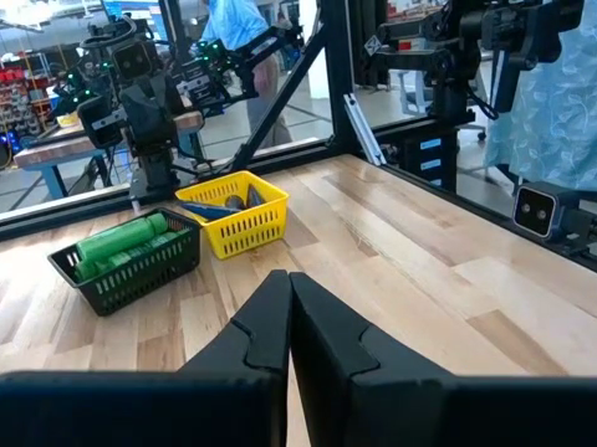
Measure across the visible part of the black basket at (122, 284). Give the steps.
Real size ≈ 14.8 cm
Edges: (72, 287), (200, 231)
Size in the image = √((200 - 72)² + (287 - 231)²) = 140 px
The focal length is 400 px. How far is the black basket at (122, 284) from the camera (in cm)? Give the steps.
Depth = focal length × real size / size in the image = 400 × 14.8 / 140 = 42.3 cm
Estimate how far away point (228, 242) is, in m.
0.481
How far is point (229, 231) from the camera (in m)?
0.474
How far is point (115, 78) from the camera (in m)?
0.565
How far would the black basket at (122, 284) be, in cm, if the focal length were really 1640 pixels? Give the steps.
Depth = focal length × real size / size in the image = 1640 × 14.8 / 140 = 173.4 cm
